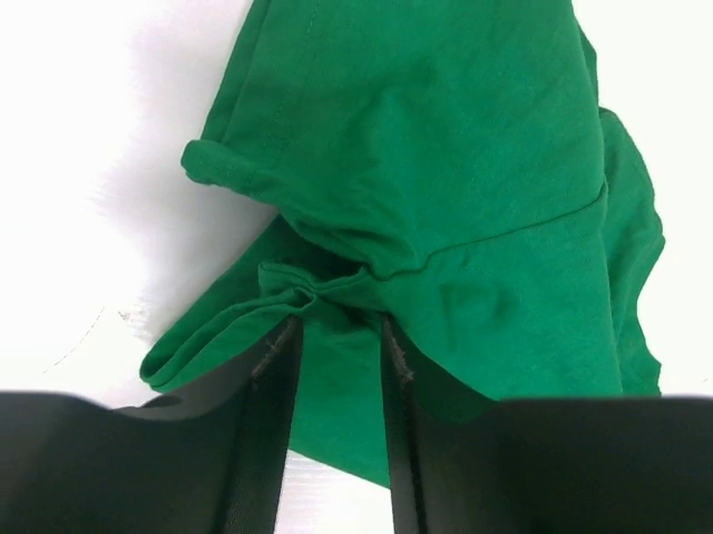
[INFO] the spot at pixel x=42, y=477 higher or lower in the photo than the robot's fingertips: lower
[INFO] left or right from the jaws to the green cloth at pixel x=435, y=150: right
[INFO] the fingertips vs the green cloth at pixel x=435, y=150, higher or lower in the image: lower
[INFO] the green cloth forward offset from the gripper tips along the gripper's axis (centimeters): 5.8
